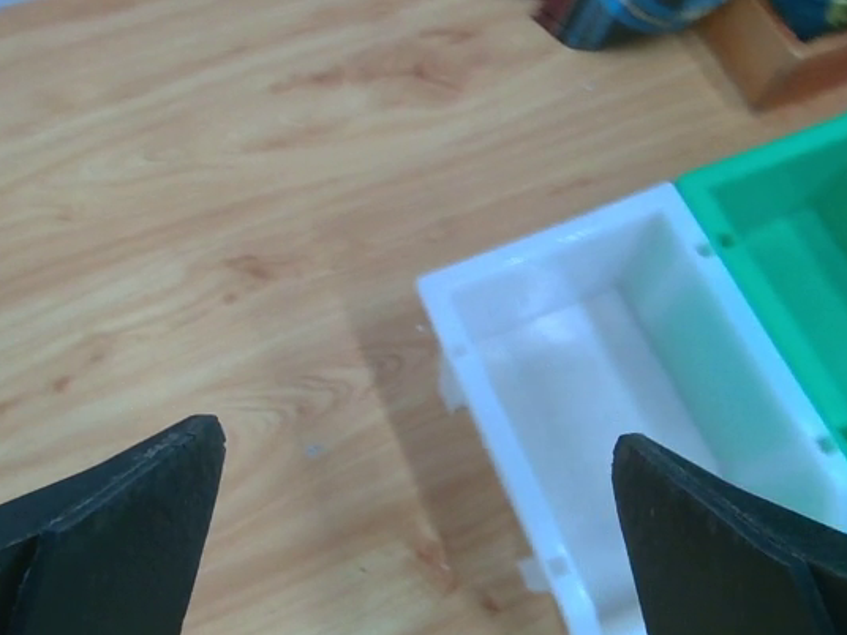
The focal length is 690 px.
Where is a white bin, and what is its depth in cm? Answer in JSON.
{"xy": [604, 340], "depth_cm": 35.0}
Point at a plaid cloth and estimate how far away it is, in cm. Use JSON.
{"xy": [609, 7], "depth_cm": 38.4}
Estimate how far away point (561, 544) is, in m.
0.24
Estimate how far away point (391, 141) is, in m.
0.40
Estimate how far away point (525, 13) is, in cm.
42.5
